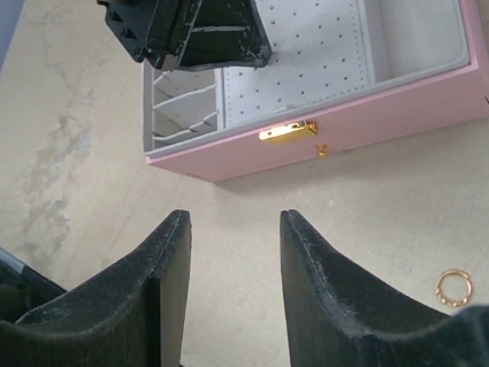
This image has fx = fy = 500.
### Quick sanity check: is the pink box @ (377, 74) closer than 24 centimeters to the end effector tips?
yes

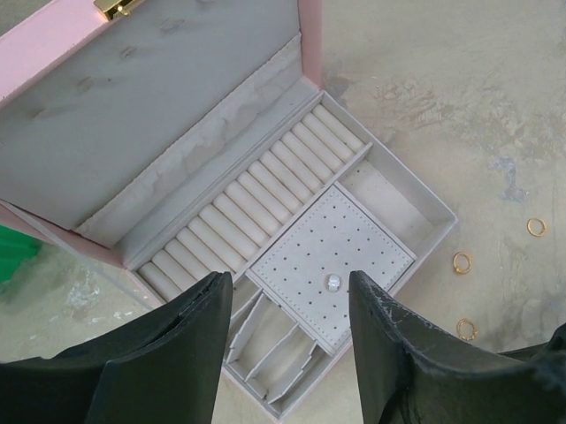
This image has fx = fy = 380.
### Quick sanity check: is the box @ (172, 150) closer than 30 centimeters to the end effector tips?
yes

